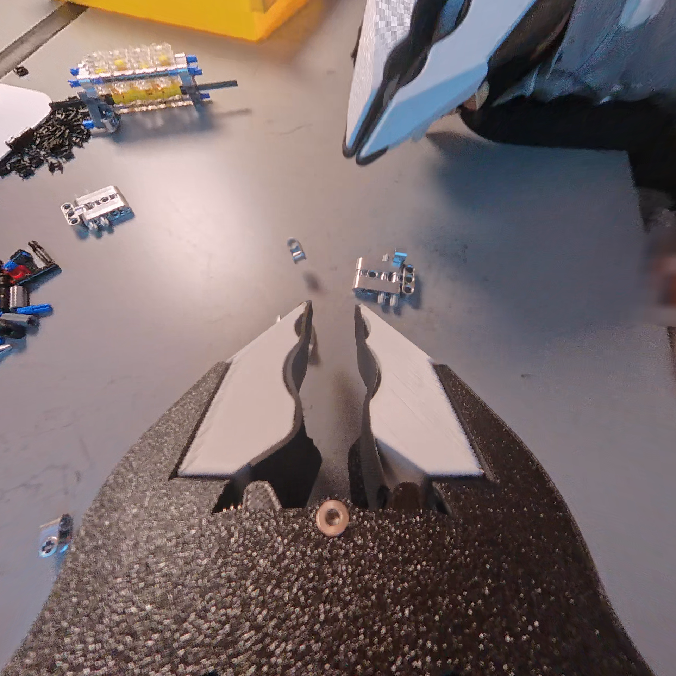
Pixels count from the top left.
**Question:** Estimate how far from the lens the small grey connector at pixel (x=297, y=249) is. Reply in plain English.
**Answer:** Depth: 8.0 inches.

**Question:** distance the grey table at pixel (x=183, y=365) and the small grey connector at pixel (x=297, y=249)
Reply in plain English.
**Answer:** Somewhere around 4.2 inches.

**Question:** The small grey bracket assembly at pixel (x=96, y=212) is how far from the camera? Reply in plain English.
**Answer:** 7.9 inches.

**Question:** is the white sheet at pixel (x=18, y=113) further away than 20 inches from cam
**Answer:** No.

